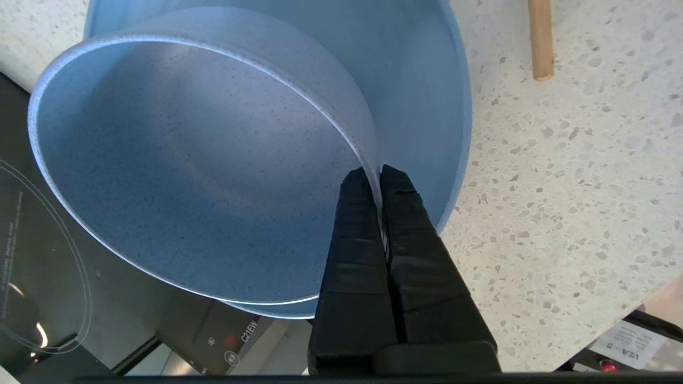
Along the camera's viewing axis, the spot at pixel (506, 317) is 173 mm out.
